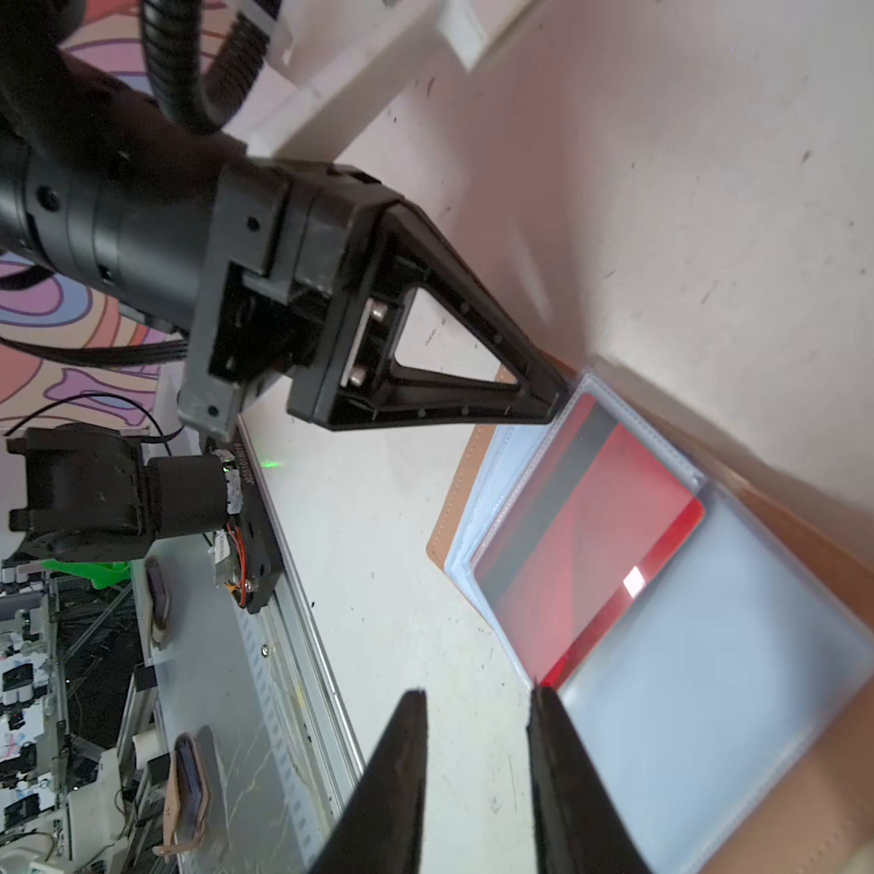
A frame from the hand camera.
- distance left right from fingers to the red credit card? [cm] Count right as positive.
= 4.1
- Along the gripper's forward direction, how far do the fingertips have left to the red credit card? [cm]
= 6.5
